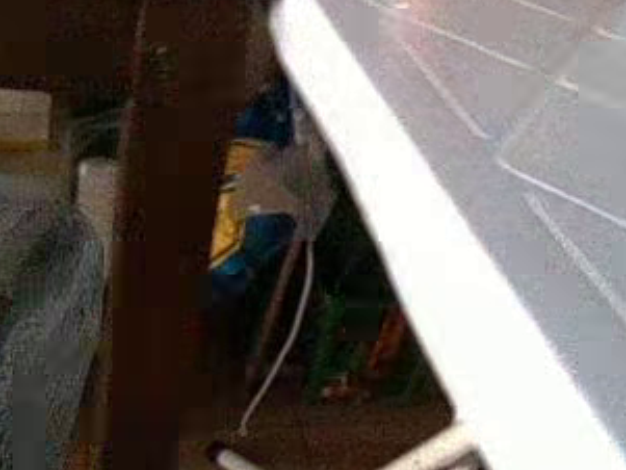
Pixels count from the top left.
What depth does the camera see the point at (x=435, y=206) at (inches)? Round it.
11 inches.
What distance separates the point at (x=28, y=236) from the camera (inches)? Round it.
3 inches.
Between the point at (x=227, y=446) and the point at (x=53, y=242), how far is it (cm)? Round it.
104 centimetres.
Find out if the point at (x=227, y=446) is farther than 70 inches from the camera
No.
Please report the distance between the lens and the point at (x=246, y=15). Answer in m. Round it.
0.47 metres.
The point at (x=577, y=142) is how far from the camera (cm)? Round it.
33 centimetres.
